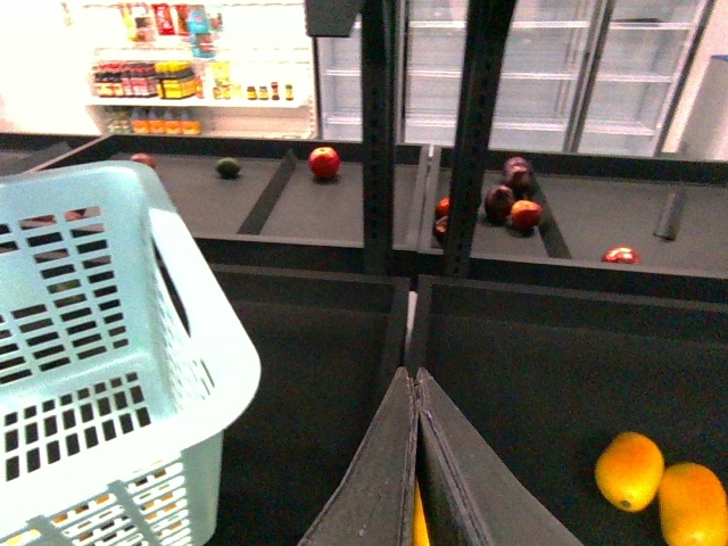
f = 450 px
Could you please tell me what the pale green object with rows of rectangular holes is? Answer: A plastic shopping basket
What distance separates the spot at [228, 167] from the camera? Tell me briefly. Answer: The spot at [228, 167] appears at a camera distance of 1367mm.
Find the distance between pixel [491, 46] and the camera. Tell me briefly. Answer: Pixel [491, 46] has a depth from the camera of 632mm.
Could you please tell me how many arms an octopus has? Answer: An octopus has eight arms.
Does pixel [192, 249] fall at a range of less than 100mm from the camera? Answer: nope
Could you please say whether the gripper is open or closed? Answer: The gripper looks closed, with its fingers together.
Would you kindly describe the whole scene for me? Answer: This looks like a grocery store, with dark display bins holding a few scattered pieces of produce in orange, red and other dark colours. A pale green basket stands on the left, and the gripper reaches in from the bottom. In the background there are shelves of bottles and jars beside a white display cabinet with mostly bare shelves.
how far behind pixel [693, 491], depth-wise, is pixel [372, 228]? Use a full sentence. Answer: The additional distance from the camera to pixel [372, 228], beyond pixel [693, 491], is 309mm.
